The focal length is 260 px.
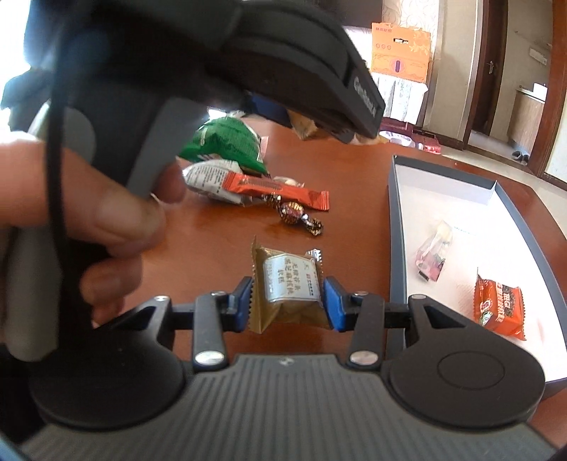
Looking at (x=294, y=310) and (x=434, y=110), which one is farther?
(x=434, y=110)

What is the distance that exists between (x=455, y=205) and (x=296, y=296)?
28.5 cm

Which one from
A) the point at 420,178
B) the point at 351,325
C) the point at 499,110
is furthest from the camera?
the point at 499,110

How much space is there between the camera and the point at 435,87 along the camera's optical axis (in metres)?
1.736

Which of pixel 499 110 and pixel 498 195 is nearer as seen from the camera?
pixel 498 195

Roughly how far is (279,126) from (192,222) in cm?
34.2

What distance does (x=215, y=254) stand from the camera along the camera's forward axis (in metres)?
0.233

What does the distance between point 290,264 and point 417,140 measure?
1.981 m

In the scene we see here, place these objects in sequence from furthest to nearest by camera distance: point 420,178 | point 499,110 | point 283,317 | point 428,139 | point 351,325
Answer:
1. point 499,110
2. point 428,139
3. point 420,178
4. point 283,317
5. point 351,325

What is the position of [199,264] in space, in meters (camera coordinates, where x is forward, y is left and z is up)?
(0.223, 0.078, -0.039)

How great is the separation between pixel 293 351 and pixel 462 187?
31.0cm

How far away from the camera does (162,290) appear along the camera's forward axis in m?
0.195

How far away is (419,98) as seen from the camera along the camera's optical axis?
1505 millimetres

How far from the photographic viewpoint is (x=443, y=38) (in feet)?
4.797

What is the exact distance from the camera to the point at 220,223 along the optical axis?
271 millimetres

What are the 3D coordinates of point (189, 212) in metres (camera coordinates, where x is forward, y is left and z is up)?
(0.284, 0.112, 0.008)

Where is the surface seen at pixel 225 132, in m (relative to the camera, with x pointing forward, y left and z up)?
(0.324, 0.081, 0.113)

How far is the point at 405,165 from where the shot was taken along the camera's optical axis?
0.327 meters

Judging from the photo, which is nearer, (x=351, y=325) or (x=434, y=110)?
(x=351, y=325)

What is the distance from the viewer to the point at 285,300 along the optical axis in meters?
0.115

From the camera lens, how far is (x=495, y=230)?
0.840 feet

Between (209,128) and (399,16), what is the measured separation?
2.215 meters

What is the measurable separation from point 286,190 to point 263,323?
0.645ft
